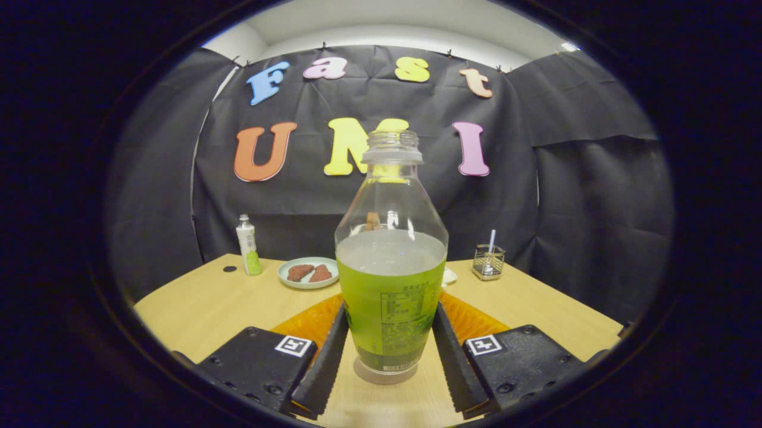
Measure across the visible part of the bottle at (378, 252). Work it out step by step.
Physical size ≈ 5.8 cm
Edge pixels: (336, 253), (446, 251)
Apparent size = √((446 − 336)² + (253 − 251)²) = 110 px
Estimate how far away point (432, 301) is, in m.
0.099
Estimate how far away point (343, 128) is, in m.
0.690
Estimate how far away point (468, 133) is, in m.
0.718
